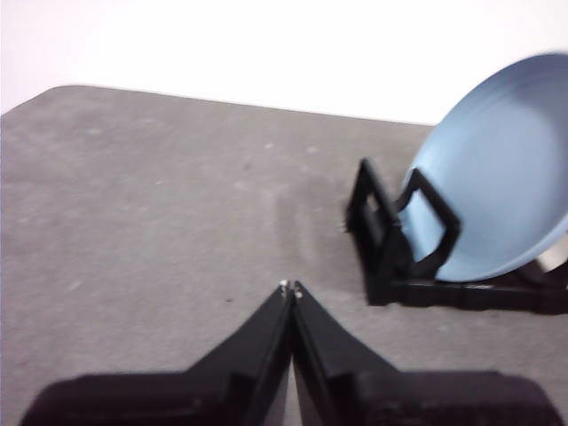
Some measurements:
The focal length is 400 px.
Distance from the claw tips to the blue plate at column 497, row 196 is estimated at 282 millimetres.
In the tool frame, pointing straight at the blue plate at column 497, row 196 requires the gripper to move down.
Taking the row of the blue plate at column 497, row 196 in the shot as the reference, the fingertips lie below it.
